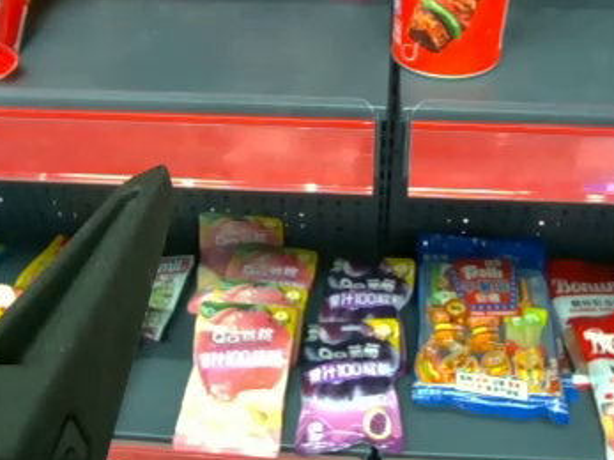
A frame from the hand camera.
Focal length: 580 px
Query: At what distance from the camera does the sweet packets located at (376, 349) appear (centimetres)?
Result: It's about 64.8 cm away.
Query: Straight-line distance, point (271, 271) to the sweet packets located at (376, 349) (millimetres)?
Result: That's roughly 164 mm.
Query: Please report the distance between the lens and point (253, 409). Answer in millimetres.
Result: The camera is 608 mm from point (253, 409).
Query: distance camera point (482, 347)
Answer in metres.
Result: The camera is 0.623 m from point (482, 347).
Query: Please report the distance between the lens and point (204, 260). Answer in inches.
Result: About 29.9 in.
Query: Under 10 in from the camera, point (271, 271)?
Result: no
